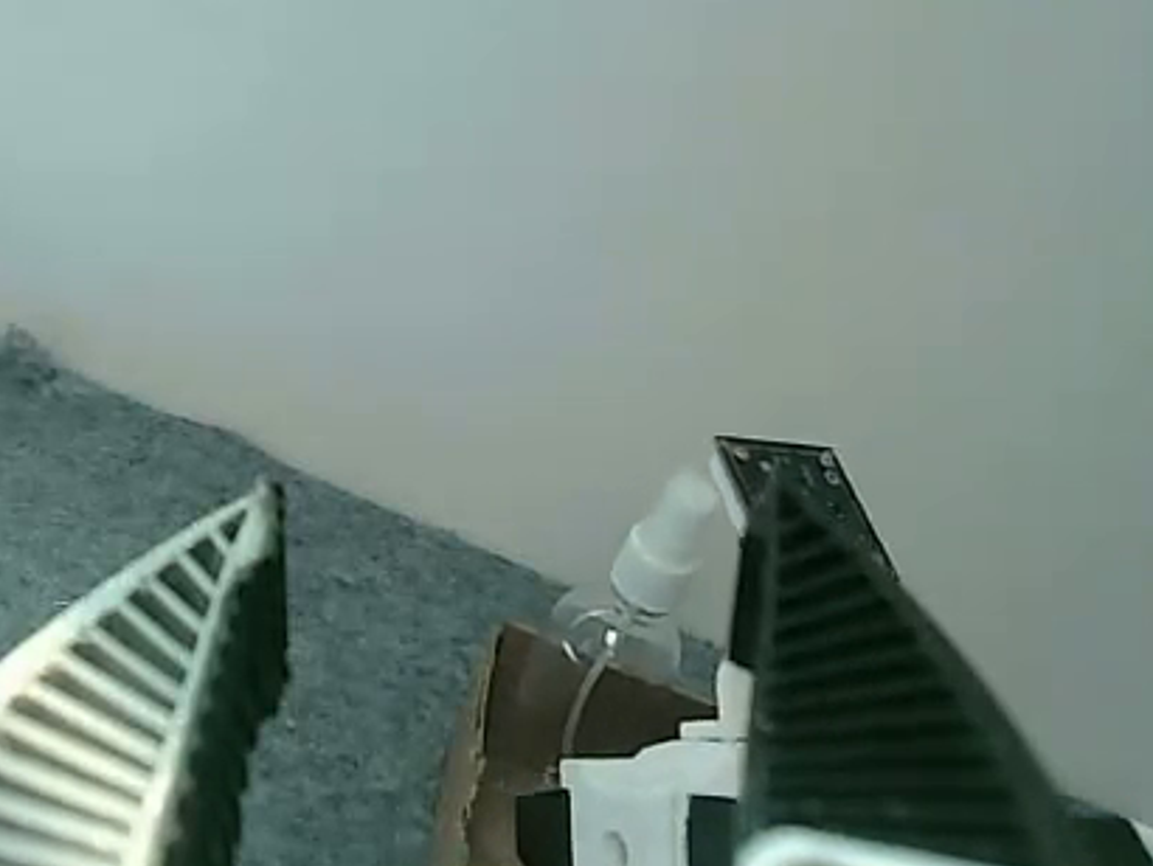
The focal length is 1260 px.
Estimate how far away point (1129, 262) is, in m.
0.489
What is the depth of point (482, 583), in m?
0.558
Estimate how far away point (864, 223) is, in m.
0.504
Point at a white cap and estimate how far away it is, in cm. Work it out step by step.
Location: (662, 552)
Edges: (636, 605), (700, 477)
Size in the image = sqrt((700 - 636)**2 + (605 - 477)**2) = 143 px
True size ~ 4.4 cm
Distance from the camera = focal length * true size / size in the image = 1260 * 4.4 / 143 = 38.8 cm
